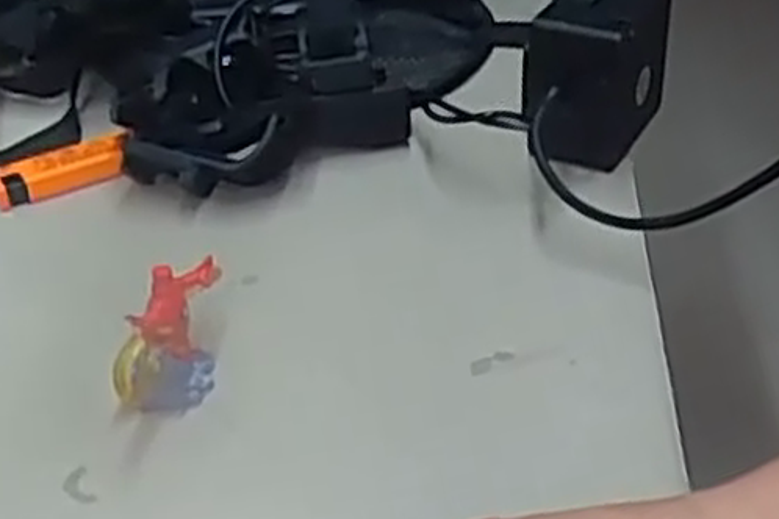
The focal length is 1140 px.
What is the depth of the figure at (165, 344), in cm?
40.6
